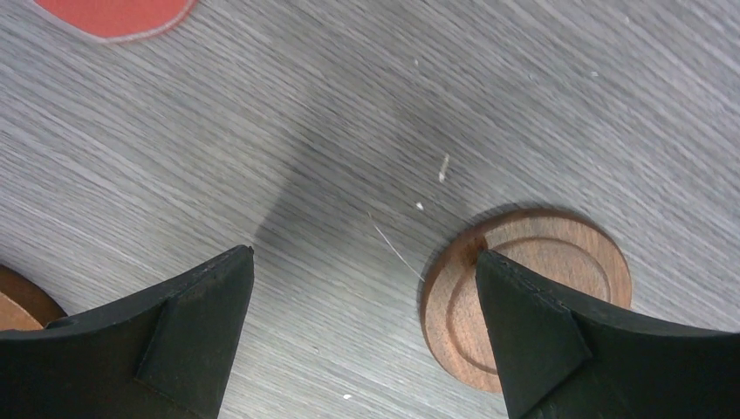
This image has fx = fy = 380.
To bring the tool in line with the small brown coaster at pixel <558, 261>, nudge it right.
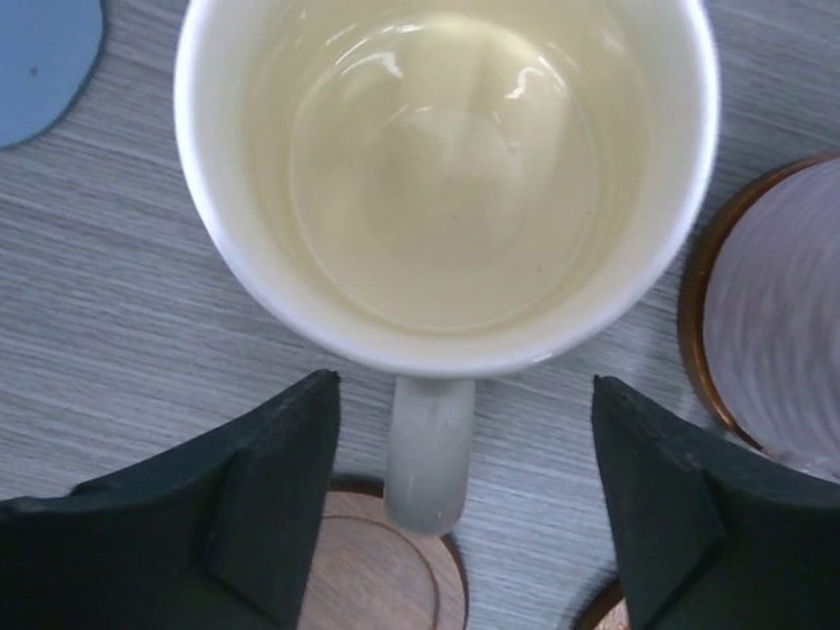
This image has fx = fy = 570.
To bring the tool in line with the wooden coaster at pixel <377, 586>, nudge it left.
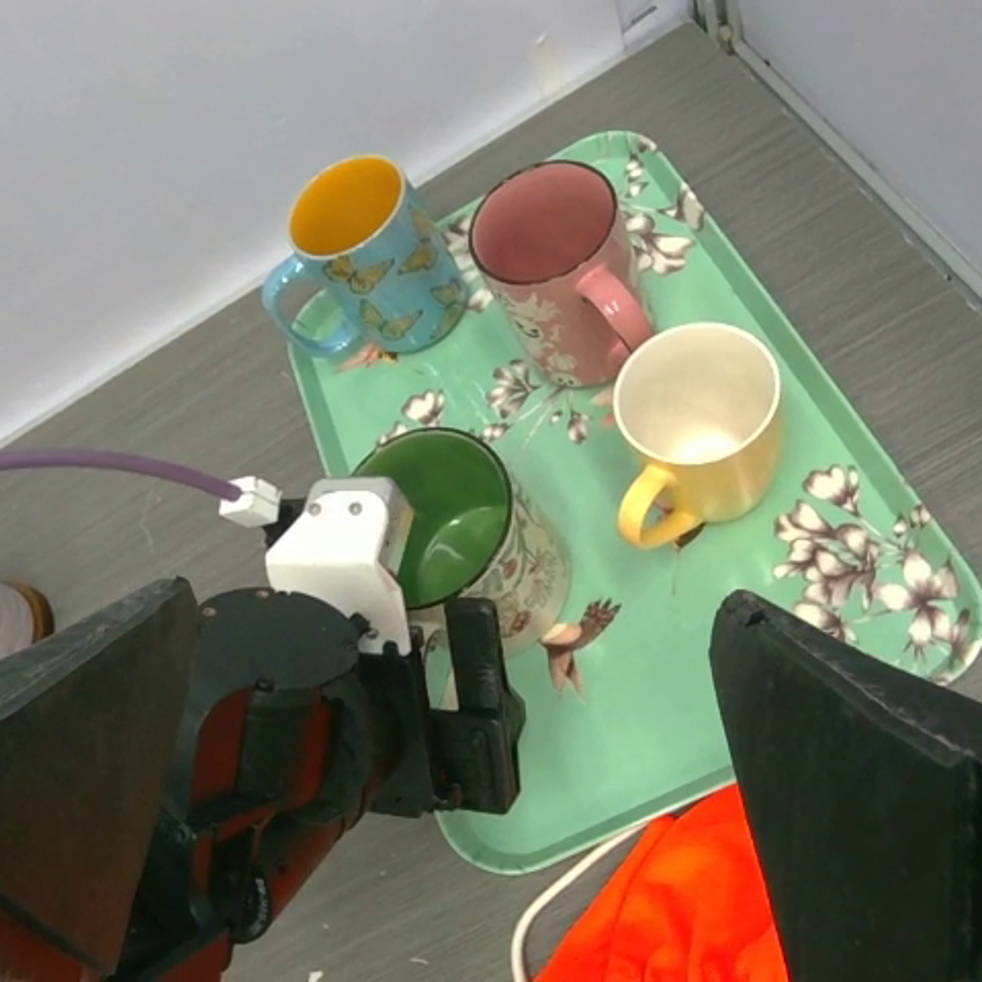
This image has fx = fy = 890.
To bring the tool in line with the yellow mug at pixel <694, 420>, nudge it right.
